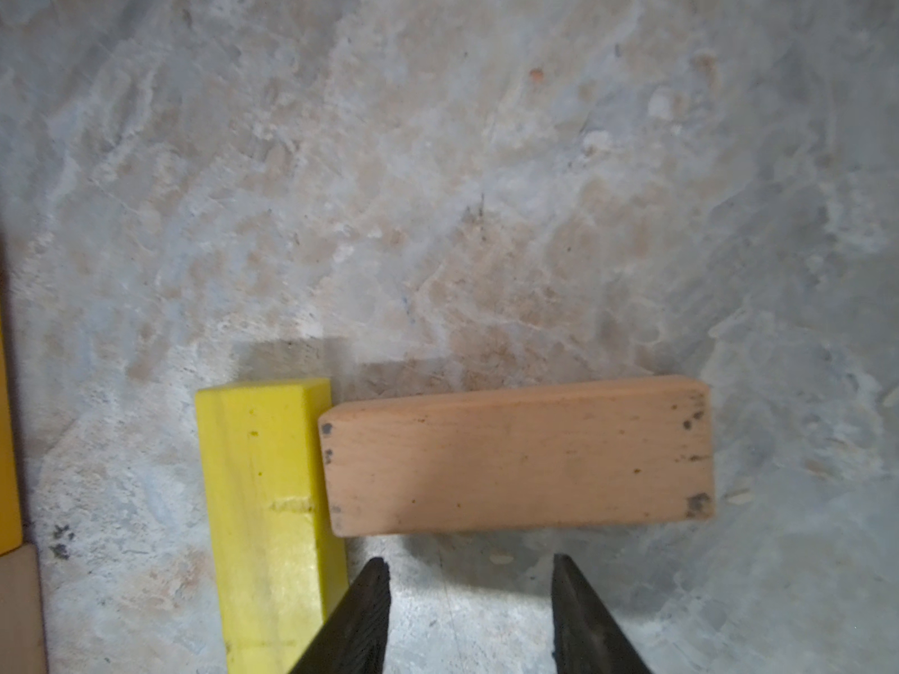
How much space is there between your fingertips and the yellow block located at [268, 512]? A rough figure will do.
Answer:
2 inches
I want to know how far the tan block located at [518, 459] is from the camera. A rough figure will do.
Answer:
3 inches
Estimate the sideways and vertical offset of the tan block located at [518, 459] from the gripper's line of sight. A rough figure will do.
Answer:
0 inches to the right; 1 inch up
